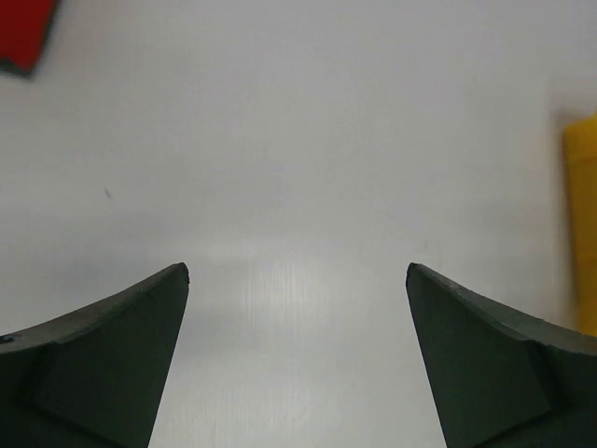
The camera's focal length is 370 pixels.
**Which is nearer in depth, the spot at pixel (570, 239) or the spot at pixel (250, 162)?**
the spot at pixel (250, 162)

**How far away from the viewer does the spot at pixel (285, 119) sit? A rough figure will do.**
roughly 356 millimetres

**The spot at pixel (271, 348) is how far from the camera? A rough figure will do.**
roughly 324 millimetres

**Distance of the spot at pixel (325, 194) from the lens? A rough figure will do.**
roughly 361 millimetres

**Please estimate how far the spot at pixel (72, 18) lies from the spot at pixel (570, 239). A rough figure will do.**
roughly 595 millimetres

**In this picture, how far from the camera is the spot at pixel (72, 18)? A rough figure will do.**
roughly 302 millimetres

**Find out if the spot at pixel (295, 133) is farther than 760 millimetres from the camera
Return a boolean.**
false

